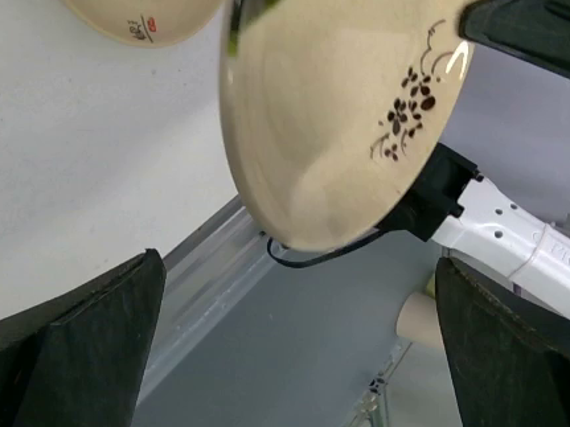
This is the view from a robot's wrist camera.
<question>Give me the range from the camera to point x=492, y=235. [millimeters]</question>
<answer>The depth is 446mm.</answer>
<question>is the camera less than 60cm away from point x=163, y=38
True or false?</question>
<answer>True.</answer>
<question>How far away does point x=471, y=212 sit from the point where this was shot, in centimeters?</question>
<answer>Depth: 45.3cm.</answer>
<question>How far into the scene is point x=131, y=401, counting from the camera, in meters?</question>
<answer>Looks like 0.130m.</answer>
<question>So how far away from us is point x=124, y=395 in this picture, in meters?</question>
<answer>Somewhere near 0.126m.</answer>
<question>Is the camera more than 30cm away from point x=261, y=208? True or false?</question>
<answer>False.</answer>
